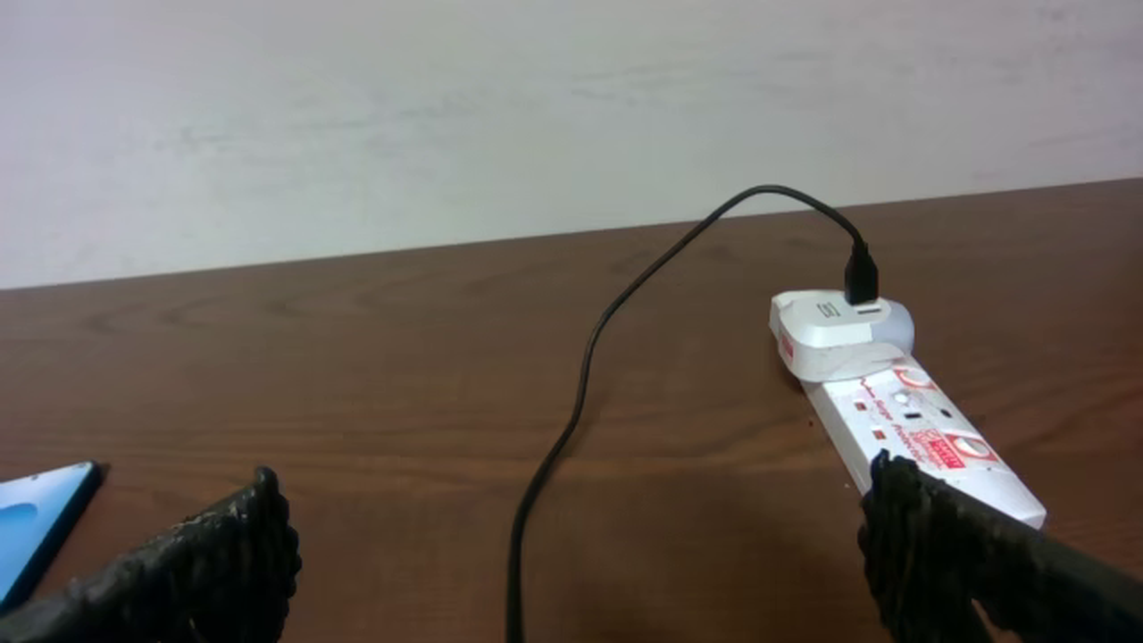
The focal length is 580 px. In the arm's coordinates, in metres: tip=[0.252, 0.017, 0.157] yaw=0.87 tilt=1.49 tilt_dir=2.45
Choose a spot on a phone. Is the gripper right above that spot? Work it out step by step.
Phone: at (45, 499)
Spot straight below the gripper: below the image
Offset right in the image ≈ -0.341 m
Offset up in the image ≈ 0.184 m
Image right, in the arm's axes = (cos(yaw), sin(yaw)) = (cos(0.87), sin(0.87)) = (0.645, 0.764)
Image up, in the arm's axes = (-sin(yaw), cos(yaw)) = (-0.764, 0.645)
Move = offset right × image right + offset up × image up = -0.341 × (0.645, 0.764) + 0.184 × (-0.764, 0.645) = (-0.361, -0.142) m
Goal = tip + move = (0.252, 0.017) + (-0.361, -0.142) = (-0.109, -0.125) m
Distance to move = √((-0.361)² + (-0.142)²) = 0.388 m
Lined up (within 0.02 m)? 0.388 ≥ 0.02, so no
